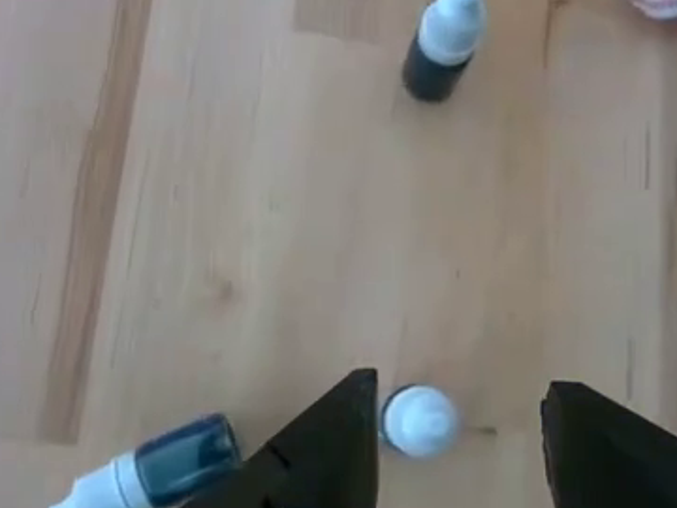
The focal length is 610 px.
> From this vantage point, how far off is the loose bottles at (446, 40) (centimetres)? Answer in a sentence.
That's 17.4 centimetres.
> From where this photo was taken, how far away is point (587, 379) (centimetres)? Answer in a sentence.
The camera is 18.9 centimetres from point (587, 379).
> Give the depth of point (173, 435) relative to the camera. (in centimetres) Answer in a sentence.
The depth is 16.4 centimetres.
